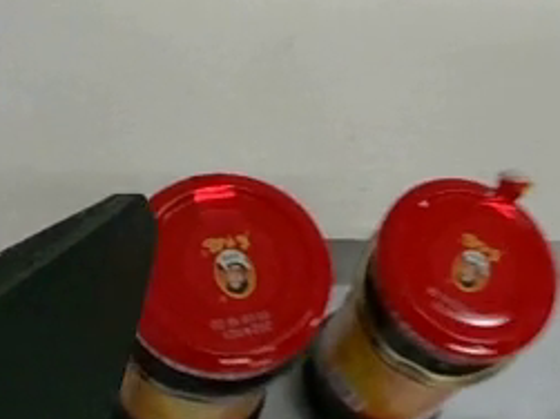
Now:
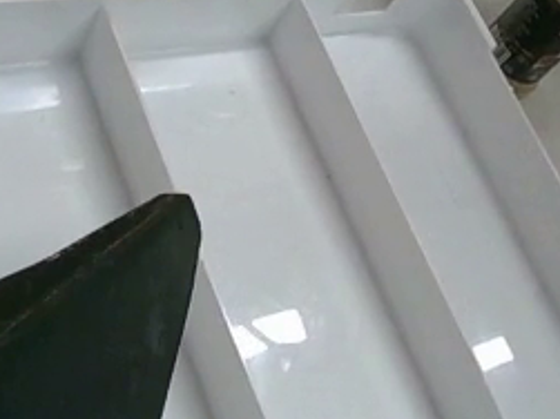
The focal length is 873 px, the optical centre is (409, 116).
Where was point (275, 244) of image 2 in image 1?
out of view
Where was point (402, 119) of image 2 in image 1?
out of view
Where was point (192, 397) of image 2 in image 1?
out of view
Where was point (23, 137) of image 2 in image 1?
out of view
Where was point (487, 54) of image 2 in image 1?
out of view
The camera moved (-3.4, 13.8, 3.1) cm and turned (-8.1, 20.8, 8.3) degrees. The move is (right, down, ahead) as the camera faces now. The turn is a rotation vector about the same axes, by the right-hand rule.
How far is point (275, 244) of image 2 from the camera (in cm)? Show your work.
Same point in image 1: out of view, so can't triangulate
Estimated depth ~ 31.7 cm
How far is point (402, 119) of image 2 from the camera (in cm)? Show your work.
Same point in image 1: out of view, so can't triangulate
Estimated depth ~ 38.5 cm
